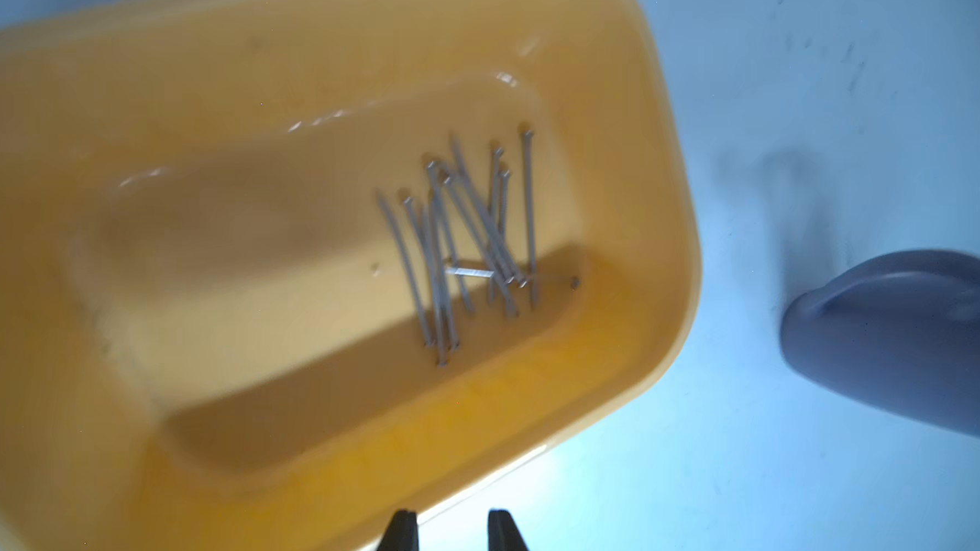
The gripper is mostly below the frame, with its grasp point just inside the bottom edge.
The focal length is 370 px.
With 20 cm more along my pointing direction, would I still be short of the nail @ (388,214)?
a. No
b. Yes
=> a.
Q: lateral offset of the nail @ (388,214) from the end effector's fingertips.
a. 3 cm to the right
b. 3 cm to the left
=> b.
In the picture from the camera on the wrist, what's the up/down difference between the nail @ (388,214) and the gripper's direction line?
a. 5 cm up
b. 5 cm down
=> a.
